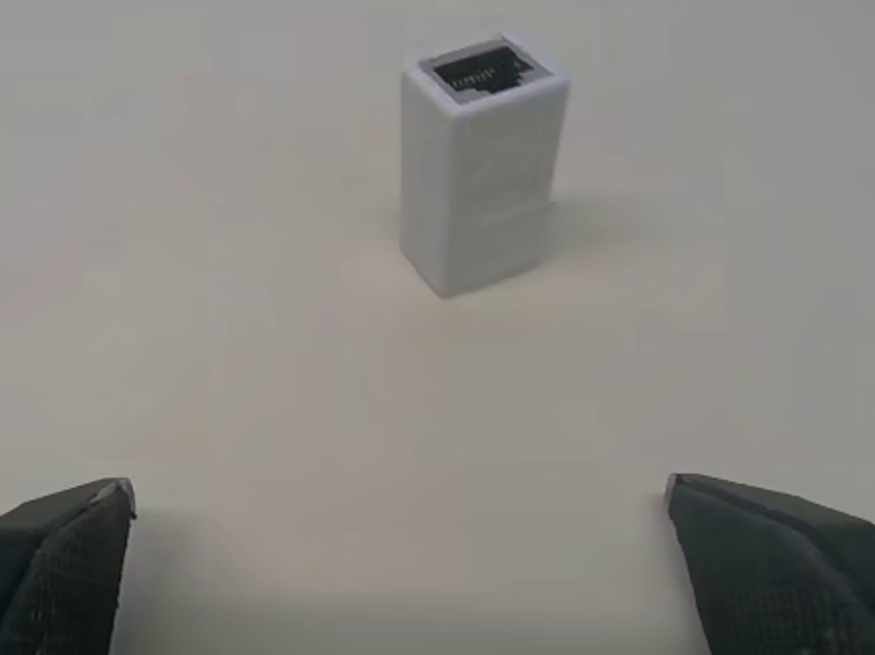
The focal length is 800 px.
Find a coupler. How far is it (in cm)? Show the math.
Location: (482, 168)
Edge pixels: (481, 287), (486, 40)
Apparent span = √((486 - 481)² + (287 - 40)²) = 247 px
True span ≈ 3.8 cm
Depth = focal length × true span / apparent span = 800 × 3.8 / 247 = 12.3 cm
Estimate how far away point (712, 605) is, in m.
0.088
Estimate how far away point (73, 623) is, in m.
0.079
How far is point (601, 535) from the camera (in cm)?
10.5
